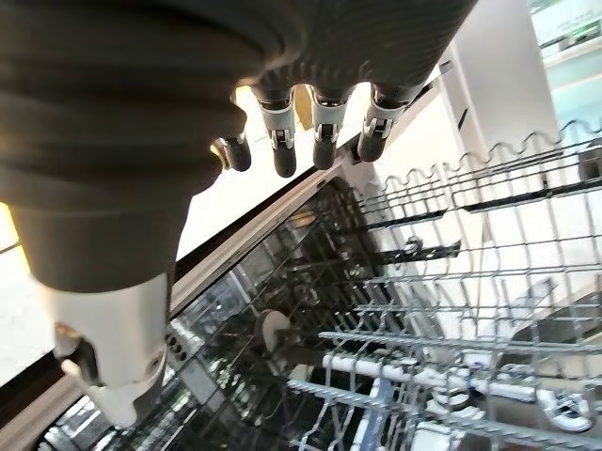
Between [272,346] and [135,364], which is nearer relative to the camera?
[135,364]

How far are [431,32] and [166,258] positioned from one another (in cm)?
8.2

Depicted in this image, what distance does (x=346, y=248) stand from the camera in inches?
23.44

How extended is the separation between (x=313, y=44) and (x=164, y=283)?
6.6cm

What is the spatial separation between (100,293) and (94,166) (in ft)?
0.091

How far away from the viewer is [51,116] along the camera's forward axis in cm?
4.2

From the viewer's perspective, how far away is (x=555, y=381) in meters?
0.243

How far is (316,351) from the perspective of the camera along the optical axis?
0.409 metres

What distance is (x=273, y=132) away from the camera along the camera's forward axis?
15.5 cm

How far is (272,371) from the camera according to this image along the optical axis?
1.347 feet

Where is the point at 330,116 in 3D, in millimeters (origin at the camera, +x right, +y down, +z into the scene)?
(21, -60, 145)

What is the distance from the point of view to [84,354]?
0.227 ft

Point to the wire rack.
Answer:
(451, 310)

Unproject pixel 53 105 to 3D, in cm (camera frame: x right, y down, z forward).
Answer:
(-3.3, -1.9, 4.2)

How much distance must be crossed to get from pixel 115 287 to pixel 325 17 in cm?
7.2

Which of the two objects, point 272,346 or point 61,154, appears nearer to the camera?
point 61,154

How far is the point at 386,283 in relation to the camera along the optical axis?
1.710 ft

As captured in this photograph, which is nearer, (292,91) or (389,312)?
(292,91)
